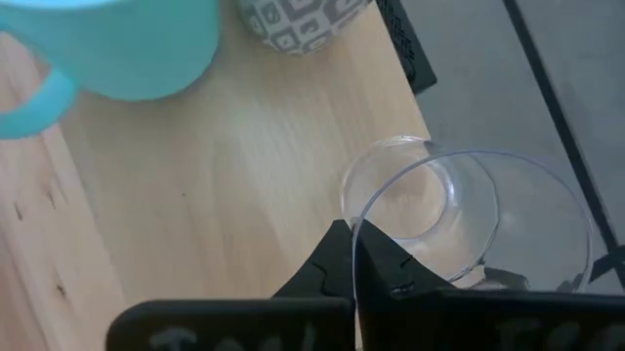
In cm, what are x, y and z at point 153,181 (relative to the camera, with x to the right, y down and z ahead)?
(-8.4, 0.2, 16.5)

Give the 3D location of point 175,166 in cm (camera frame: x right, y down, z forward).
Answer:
(-7.4, -0.6, 16.9)

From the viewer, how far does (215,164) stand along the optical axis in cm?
17.3

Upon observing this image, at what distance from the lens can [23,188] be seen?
0.910 ft

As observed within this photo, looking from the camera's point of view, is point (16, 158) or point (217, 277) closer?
point (217, 277)

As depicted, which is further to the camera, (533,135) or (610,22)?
(610,22)

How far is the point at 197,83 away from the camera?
175mm

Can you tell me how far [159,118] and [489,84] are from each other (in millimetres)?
1613

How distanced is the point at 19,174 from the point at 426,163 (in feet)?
1.117

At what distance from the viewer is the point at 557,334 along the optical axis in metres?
0.036

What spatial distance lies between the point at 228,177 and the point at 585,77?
81.84 inches

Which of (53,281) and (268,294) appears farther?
(53,281)

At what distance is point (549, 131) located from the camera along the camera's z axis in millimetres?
1503

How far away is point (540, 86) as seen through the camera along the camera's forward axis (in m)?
1.521

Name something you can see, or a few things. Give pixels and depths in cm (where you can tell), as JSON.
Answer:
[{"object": "cyan mug", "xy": [107, 44], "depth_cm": 10.1}, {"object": "clear glass", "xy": [459, 214]}]

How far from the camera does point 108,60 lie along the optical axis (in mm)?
111

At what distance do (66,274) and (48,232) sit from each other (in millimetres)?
41

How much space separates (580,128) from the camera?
5.089ft
